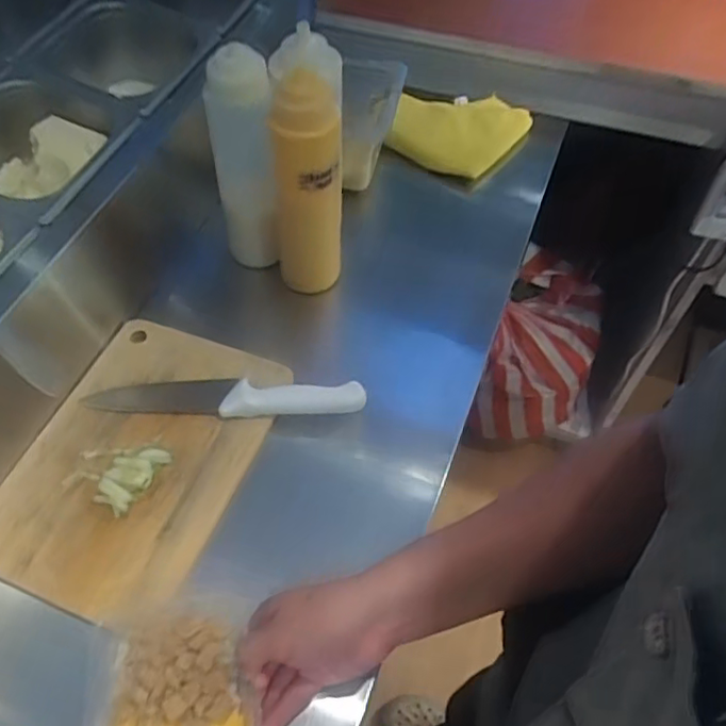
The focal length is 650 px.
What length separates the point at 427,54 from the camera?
0.978 metres

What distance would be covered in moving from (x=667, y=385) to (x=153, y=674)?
1.226 metres

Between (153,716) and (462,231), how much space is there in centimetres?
111.4

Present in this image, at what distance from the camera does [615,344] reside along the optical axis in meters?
1.572

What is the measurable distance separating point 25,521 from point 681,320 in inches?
43.07

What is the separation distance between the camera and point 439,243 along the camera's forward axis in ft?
4.493

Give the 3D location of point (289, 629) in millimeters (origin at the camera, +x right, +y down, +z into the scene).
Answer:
(-49, 177, 413)

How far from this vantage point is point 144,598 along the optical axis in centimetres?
50.0

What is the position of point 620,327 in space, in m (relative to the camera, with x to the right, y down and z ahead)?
(0.575, -0.074, 1.541)

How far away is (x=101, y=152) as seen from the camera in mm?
698

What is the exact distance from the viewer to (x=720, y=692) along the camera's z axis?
0.203 m

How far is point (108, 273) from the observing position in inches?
33.80

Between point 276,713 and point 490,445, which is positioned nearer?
point 276,713

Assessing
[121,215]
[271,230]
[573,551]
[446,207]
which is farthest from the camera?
[446,207]

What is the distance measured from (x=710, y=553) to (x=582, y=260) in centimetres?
122.8

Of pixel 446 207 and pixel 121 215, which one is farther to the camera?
pixel 446 207

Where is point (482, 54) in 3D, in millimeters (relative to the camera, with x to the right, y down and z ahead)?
(165, -431, 986)

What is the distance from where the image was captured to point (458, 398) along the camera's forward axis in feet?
6.148

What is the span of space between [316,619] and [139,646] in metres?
0.154

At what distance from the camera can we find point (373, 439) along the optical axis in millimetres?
1879

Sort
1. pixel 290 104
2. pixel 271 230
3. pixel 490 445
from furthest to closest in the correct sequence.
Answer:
pixel 490 445 > pixel 271 230 > pixel 290 104

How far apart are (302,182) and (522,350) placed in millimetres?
842

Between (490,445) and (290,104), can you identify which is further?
(490,445)
